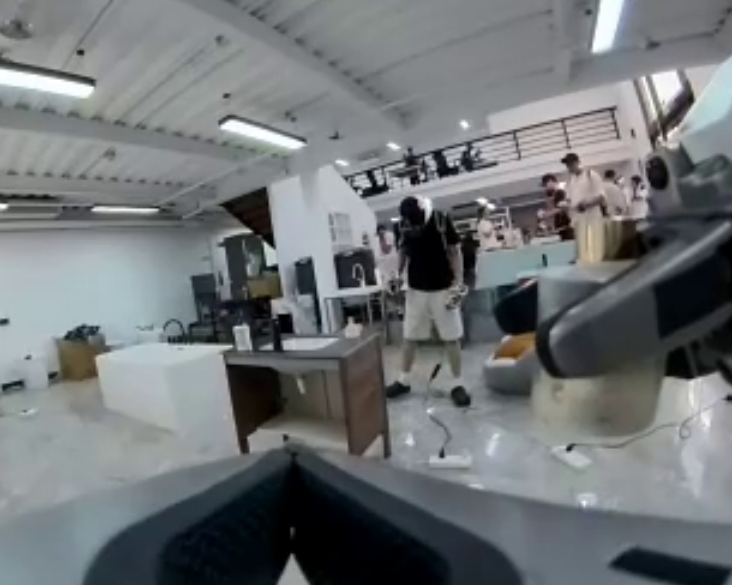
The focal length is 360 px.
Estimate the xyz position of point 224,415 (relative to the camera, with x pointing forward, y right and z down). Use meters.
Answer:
(3.040, -1.251, 1.149)

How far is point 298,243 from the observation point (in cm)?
573.5

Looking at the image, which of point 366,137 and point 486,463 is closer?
point 486,463

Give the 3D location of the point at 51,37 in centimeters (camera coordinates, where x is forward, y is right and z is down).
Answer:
(147.6, -196.5, -170.2)

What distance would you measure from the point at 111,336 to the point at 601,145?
11.097 m

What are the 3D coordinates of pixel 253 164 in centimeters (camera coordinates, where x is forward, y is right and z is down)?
(529.6, -172.8, -204.0)

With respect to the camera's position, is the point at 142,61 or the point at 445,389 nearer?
the point at 142,61

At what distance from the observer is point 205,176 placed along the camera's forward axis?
17.684 feet

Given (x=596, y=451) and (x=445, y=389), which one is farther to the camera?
(x=445, y=389)

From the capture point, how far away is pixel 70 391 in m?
3.908

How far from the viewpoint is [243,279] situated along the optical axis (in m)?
6.192

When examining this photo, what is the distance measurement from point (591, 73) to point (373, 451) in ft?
14.639

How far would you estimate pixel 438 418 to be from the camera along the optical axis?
270.3 centimetres

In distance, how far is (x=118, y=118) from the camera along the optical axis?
2.855 metres

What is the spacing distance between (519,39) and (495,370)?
118.28 inches

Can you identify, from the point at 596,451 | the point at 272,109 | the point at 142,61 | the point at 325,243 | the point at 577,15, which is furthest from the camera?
the point at 325,243

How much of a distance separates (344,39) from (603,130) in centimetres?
817.3

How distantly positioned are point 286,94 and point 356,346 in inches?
110.36

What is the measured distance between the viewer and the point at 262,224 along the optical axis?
20.840 feet

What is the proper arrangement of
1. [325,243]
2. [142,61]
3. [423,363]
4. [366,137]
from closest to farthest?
[142,61] < [423,363] < [366,137] < [325,243]

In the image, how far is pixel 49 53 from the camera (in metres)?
1.609

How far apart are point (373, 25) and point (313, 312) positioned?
392.1 cm

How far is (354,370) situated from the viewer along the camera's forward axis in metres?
1.814
